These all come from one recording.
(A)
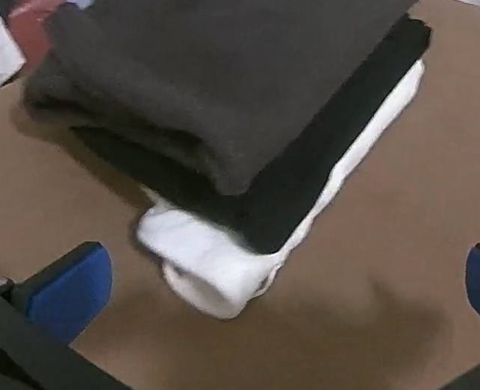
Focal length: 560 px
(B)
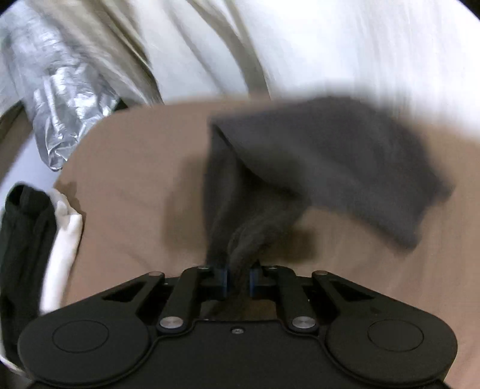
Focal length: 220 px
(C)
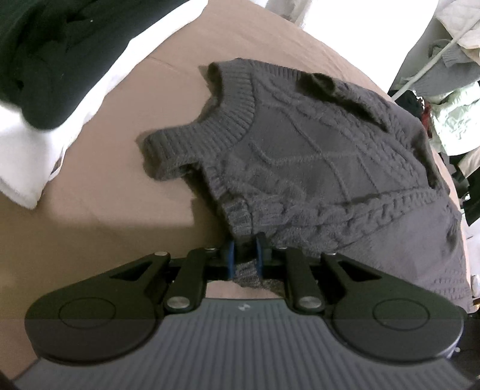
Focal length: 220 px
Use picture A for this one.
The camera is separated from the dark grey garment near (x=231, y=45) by 17.4 in.
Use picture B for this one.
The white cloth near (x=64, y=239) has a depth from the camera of 10.9 in.
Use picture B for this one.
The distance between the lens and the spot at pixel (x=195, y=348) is 1.9 in.
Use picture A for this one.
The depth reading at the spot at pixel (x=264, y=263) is 17.5 in.
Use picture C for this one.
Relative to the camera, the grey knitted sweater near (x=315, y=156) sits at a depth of 9.1 in.
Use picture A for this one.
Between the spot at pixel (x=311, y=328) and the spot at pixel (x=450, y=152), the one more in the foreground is the spot at pixel (x=311, y=328).
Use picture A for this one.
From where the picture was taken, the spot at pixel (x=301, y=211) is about 17.9 in away.
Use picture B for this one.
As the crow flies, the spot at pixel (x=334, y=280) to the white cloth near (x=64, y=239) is 14.3 in.
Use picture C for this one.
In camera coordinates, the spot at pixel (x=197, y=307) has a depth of 2.5 in.
